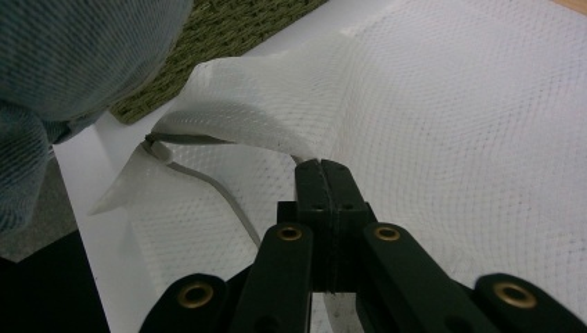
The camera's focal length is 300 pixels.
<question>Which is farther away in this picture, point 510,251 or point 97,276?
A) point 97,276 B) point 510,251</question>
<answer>A) point 97,276</answer>
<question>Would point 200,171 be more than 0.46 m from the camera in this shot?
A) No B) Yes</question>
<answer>A) No</answer>
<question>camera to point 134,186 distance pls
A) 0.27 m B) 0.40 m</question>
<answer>A) 0.27 m</answer>
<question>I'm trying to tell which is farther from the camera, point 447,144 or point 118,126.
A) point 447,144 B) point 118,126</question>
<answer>B) point 118,126</answer>
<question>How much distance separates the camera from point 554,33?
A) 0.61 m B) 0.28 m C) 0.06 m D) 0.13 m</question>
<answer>B) 0.28 m</answer>
